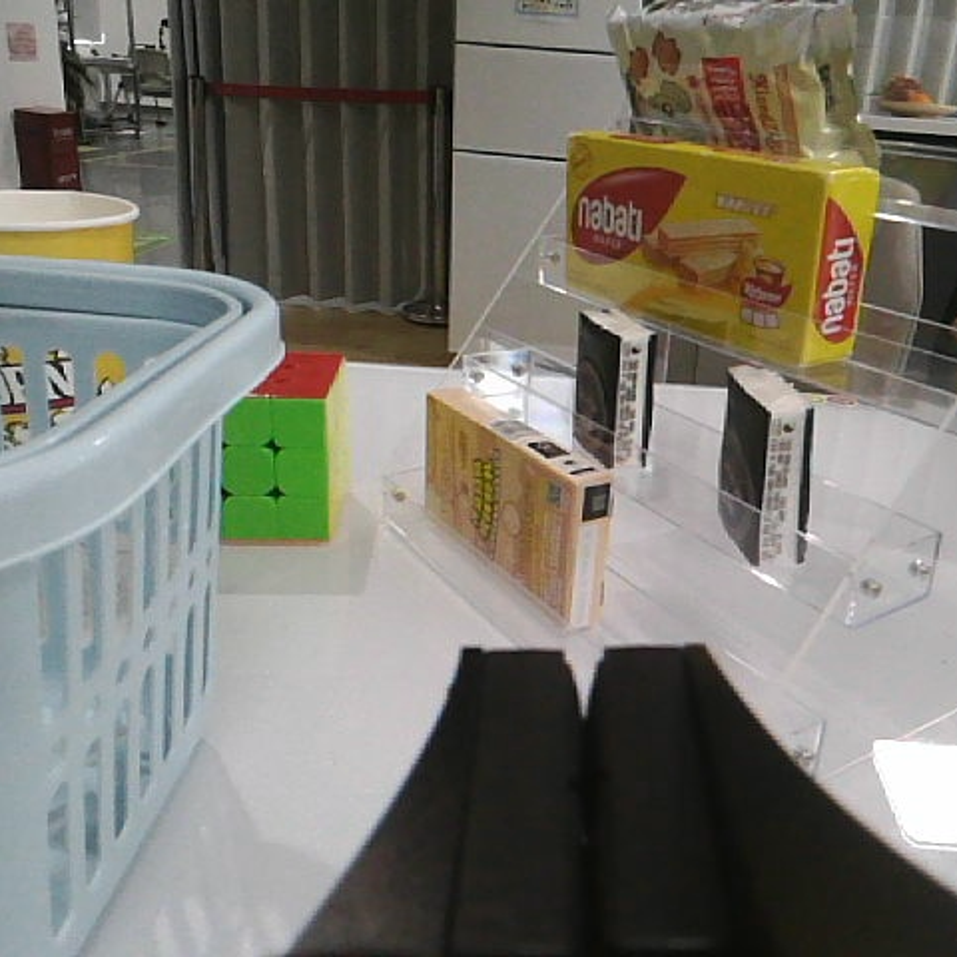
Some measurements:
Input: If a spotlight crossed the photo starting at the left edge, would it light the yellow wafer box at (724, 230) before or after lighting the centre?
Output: after
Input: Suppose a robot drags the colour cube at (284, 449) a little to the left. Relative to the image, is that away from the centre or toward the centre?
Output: away from the centre
